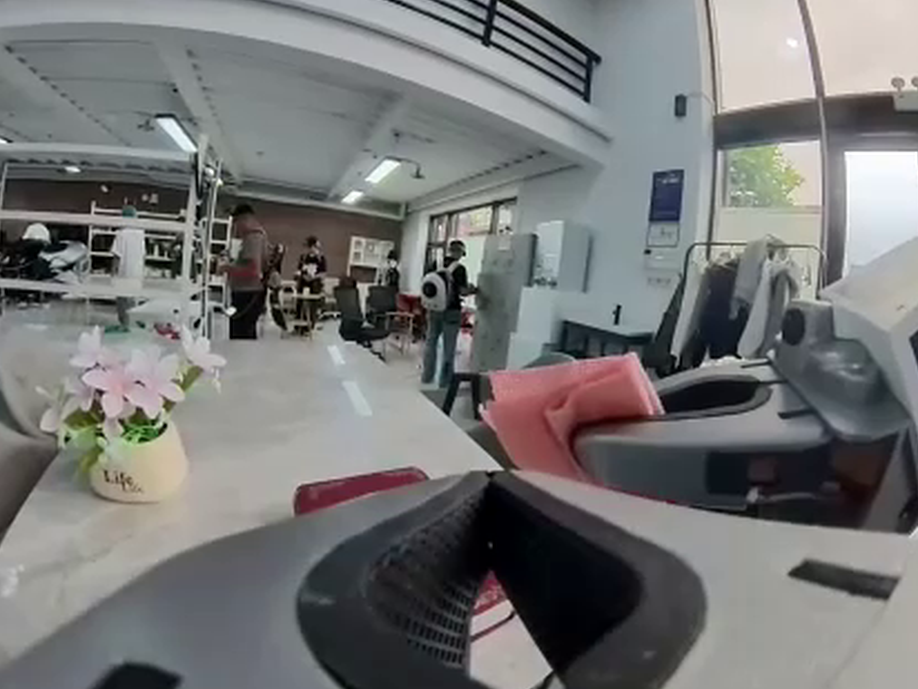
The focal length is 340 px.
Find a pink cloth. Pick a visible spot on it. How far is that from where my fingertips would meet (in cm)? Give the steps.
Where the fingertips would meet: at (502, 463), depth ≈ 11.0 cm
Pink cloth: at (535, 413), depth ≈ 15.2 cm
Forward = object depth − fingertip depth = 15.2 − 11.0 = 4.2 cm
Right of the fingertips ≈ 1.8 cm
Down from the fingertips ≈ -0.4 cm
Total distance = √(forward² + right² + down²) = √(4.2² + 1.8² + (-0.4)²) = 4.6 cm
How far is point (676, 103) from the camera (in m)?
2.435
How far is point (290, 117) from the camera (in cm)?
312.5
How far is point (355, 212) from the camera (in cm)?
504.0
